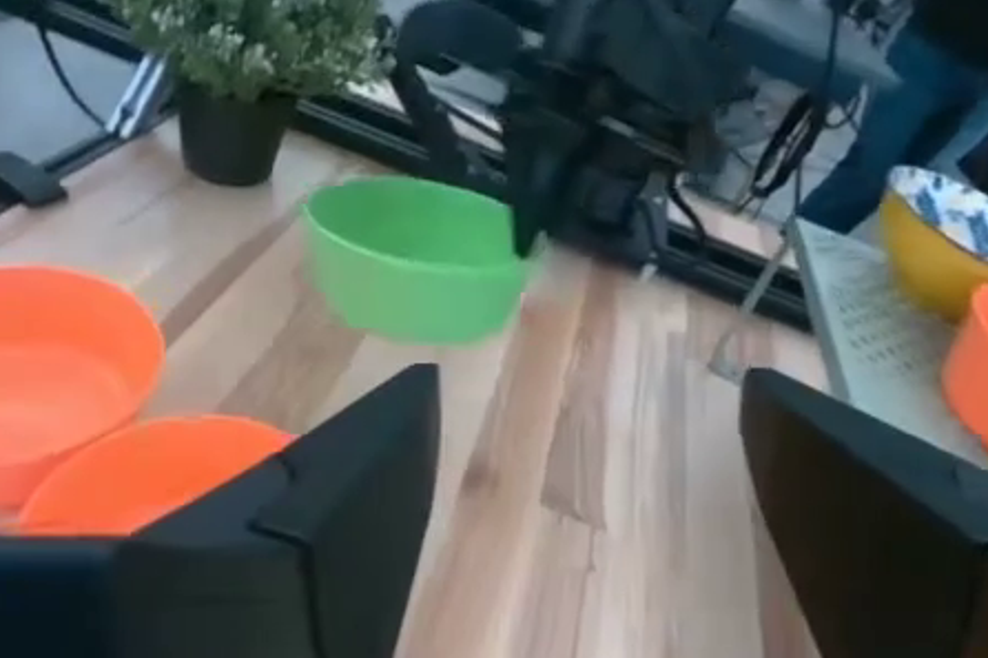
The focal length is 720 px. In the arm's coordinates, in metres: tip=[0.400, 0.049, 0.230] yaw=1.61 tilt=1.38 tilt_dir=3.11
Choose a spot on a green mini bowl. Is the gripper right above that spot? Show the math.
Green mini bowl: pixel (395, 229)
Where the gripper would land: below the picture
Offset right in the picture ≈ -0.040 m
Offset up in the picture ≈ 0.388 m
Picture right, in the arm's axes = (cos(yaw), sin(yaw)) = (cos(1.61), sin(1.61)) = (-0.039, 0.999)
Picture up, in the arm's axes = (-sin(yaw), cos(yaw)) = (-0.999, -0.039)
Move = offset right × picture right + offset up × picture up = -0.040 × (-0.039, 0.999) + 0.388 × (-0.999, -0.039) = (-0.386, -0.055) m
Target = tip + move = (0.400, 0.049) + (-0.386, -0.055) = (0.014, -0.006) m
Length of the move = √((-0.386)² + (-0.055)²) = 0.390 m
Lined up (within 0.02 m)? 0.390 ≥ 0.02, so no
